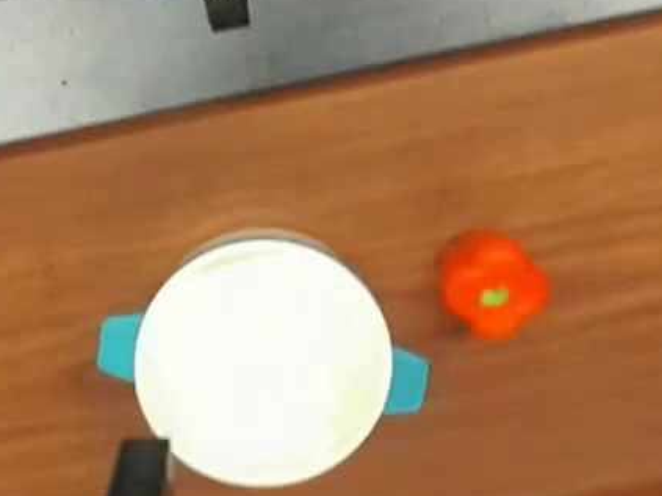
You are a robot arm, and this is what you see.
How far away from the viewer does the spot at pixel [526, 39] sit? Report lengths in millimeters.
Close to 595 mm.
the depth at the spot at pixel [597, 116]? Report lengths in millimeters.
593 mm, roughly.
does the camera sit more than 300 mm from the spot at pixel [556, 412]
Yes
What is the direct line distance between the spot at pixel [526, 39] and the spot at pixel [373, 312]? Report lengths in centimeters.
Straight line: 16.4 cm.
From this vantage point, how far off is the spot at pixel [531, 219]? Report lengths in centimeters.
Close to 60.2 cm.
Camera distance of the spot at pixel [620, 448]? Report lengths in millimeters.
Looks like 629 mm.
